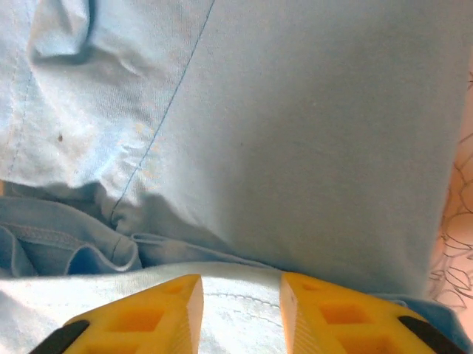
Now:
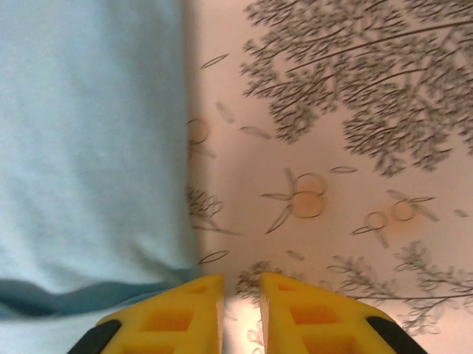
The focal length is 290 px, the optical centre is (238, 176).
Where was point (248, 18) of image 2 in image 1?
out of view
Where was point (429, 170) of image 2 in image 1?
out of view
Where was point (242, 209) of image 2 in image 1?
out of view
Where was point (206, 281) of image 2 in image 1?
on the gripper
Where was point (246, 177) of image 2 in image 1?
out of view
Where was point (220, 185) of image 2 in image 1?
out of view
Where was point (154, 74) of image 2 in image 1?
out of view
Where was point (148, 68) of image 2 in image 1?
out of view
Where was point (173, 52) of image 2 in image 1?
out of view
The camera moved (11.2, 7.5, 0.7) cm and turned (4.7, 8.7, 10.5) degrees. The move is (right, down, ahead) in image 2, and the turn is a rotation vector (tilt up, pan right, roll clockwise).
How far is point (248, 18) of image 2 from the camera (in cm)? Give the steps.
Same point in image 1: out of view, so can't triangulate
Depth by eye: about 9.1 cm
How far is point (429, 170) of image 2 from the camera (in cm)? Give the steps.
Same point in image 1: out of view, so can't triangulate
Depth by eye: about 8.9 cm
